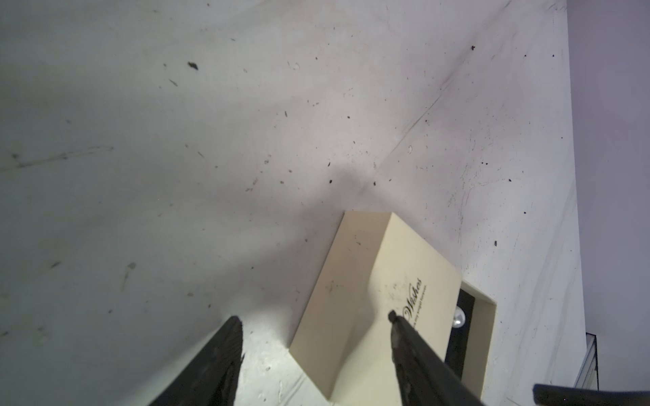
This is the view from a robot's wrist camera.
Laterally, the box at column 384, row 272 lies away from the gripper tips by 1.2 inches right.
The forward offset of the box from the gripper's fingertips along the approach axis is 0.7 inches.
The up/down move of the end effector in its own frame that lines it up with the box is 0.4 inches up.
